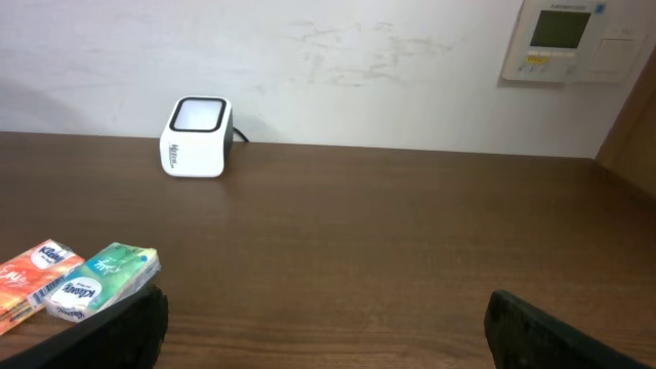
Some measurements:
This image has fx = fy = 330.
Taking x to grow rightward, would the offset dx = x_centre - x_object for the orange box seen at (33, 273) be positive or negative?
positive
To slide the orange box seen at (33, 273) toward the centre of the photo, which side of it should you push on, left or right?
left
